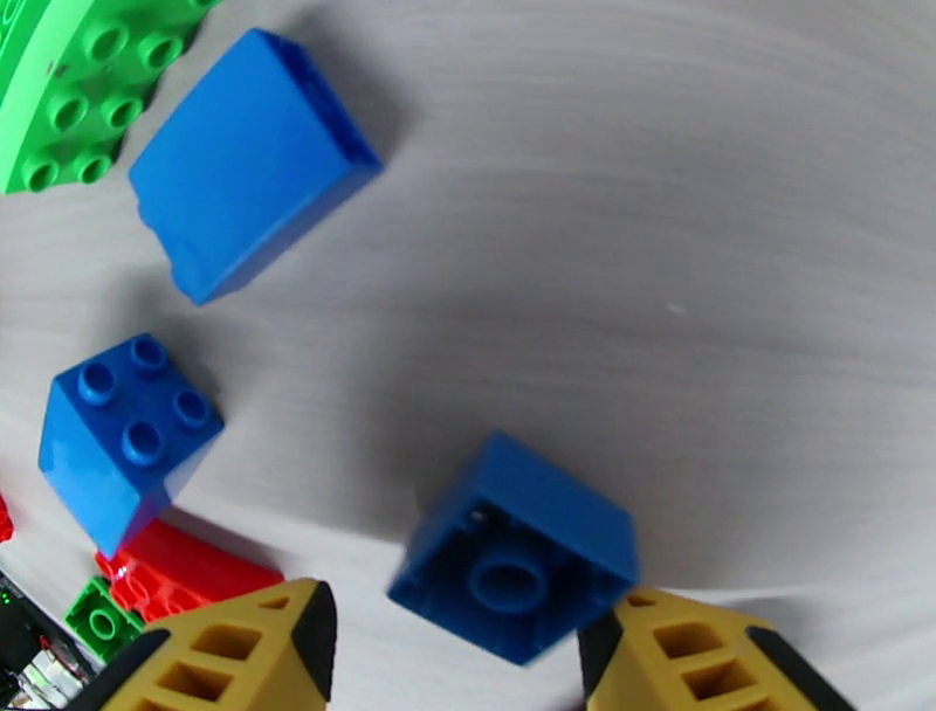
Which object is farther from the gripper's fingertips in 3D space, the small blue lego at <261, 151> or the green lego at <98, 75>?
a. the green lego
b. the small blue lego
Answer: a
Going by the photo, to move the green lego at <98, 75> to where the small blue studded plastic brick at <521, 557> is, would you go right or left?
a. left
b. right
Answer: b
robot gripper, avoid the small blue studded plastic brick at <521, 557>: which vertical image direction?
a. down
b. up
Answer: a
